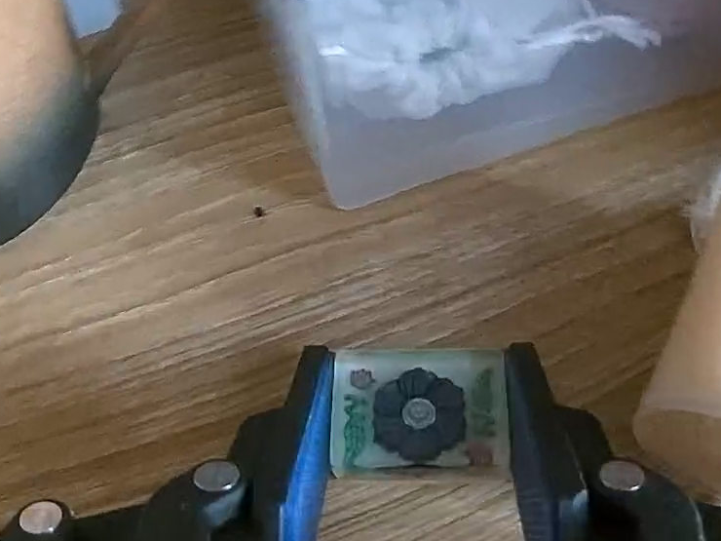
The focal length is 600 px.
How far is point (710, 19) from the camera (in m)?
0.165
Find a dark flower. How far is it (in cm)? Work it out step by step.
Pixel: (419, 410)
Edges: (373, 415), (464, 415)
Span in the image = 464 − 373 = 91 px
Real span ≈ 1.7 cm
Distance from the camera = focal length × real span ÷ span in the image = 600 × 1.7 ÷ 91 = 11.2 cm
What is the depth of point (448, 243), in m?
0.156
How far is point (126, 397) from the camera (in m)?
0.124
